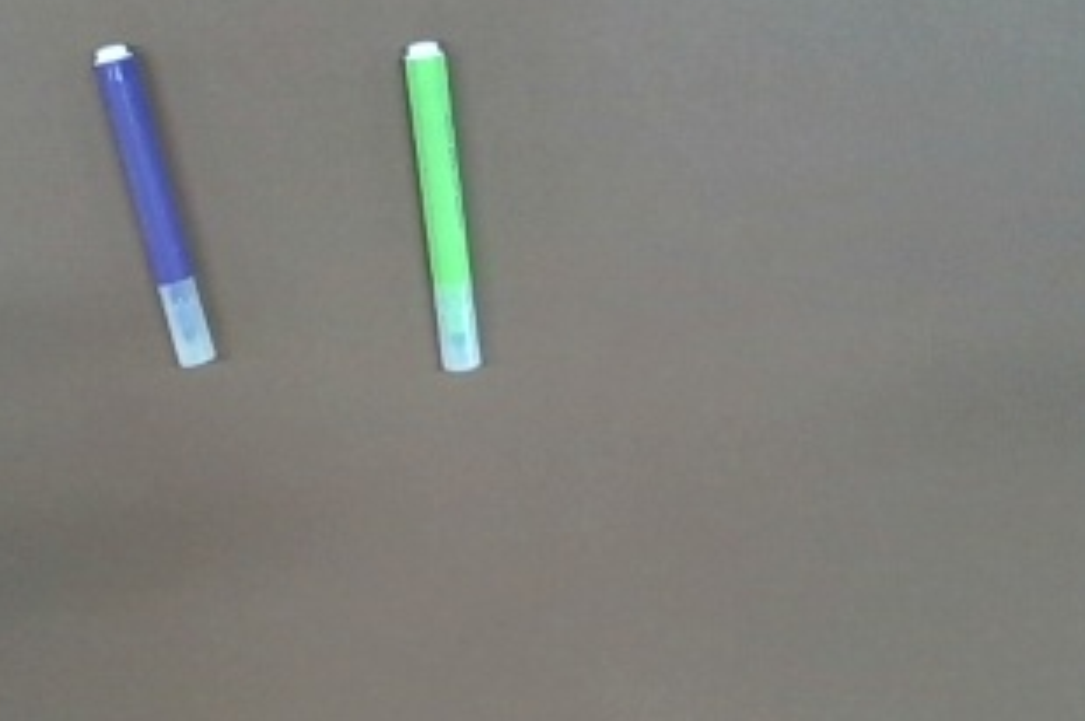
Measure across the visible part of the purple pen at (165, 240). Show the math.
Real size ~ 13.3 cm
Opposite edges: (111, 45), (200, 362)
Size in pixels = sqrt((200 - 111)**2 + (362 - 45)**2) = 329 px
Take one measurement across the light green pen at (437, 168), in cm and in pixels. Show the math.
Real size ~ 13.3 cm
Opposite edges: (423, 42), (461, 369)
Size in pixels = sqrt((461 - 423)**2 + (369 - 42)**2) = 329 px
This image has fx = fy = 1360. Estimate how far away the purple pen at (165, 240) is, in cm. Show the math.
Distance = focal length * real size / size in pixels = 1360 * 13.3 / 329 = 55.0 cm
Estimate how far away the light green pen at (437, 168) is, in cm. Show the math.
Distance = focal length * real size / size in pixels = 1360 * 13.3 / 329 = 55.0 cm
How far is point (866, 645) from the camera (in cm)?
57.5
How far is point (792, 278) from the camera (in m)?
0.551
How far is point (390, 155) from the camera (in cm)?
54.8
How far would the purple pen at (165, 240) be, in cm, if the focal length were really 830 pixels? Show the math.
Distance = focal length * real size / size in pixels = 830 * 13.3 / 329 = 33.6 cm
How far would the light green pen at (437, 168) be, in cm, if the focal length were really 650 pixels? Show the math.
Distance = focal length * real size / size in pixels = 650 * 13.3 / 329 = 26.3 cm
